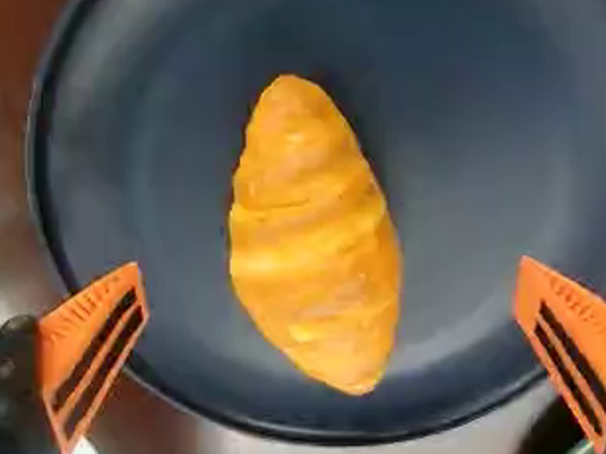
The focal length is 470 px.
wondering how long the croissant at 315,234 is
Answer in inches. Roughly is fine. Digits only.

5

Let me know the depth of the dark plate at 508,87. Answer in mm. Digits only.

184

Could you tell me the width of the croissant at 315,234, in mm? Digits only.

63

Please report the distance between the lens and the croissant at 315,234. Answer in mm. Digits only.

162

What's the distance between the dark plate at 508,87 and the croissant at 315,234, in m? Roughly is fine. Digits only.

0.10

